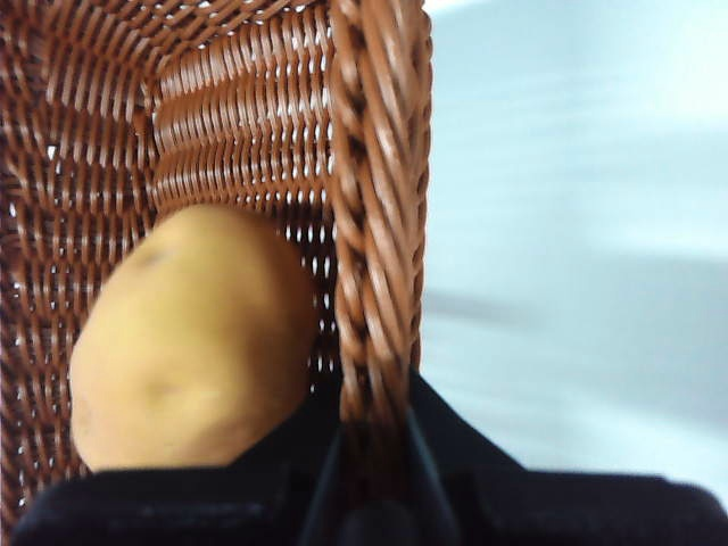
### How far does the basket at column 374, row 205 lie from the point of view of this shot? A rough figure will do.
10 centimetres from the camera.

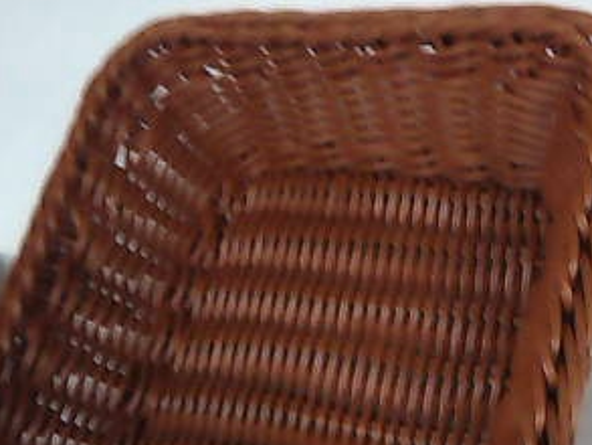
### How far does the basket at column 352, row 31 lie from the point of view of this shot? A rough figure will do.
30 centimetres from the camera.

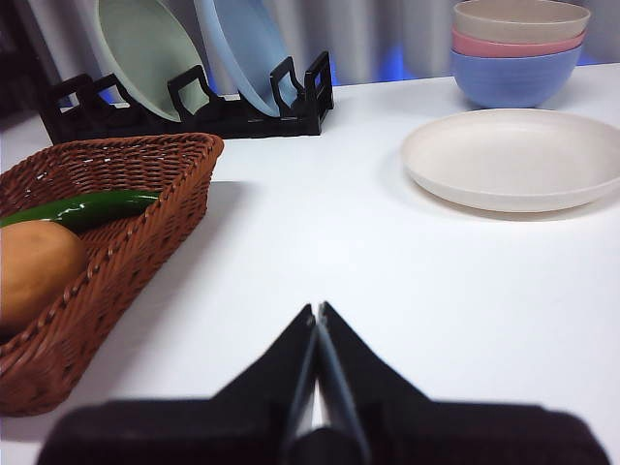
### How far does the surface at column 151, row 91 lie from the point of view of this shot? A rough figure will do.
60 centimetres from the camera.

